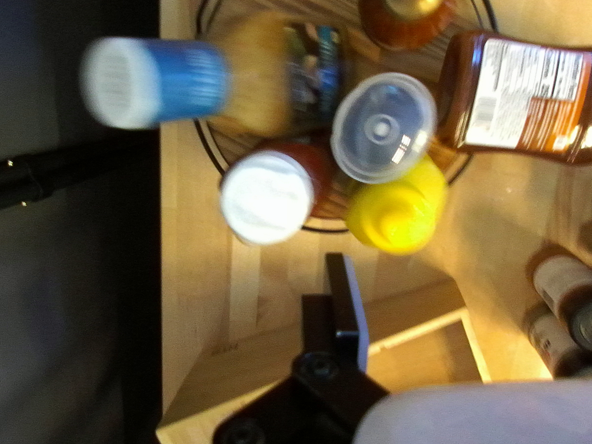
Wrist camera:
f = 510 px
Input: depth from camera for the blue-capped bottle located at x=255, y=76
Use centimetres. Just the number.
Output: 31
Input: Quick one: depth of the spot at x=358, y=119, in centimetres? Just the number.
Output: 29
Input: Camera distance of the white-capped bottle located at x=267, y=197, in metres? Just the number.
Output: 0.29
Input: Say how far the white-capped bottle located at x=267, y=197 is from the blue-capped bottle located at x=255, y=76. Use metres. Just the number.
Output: 0.08
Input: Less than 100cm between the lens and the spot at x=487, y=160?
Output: yes
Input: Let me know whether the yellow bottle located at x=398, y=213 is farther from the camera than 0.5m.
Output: no
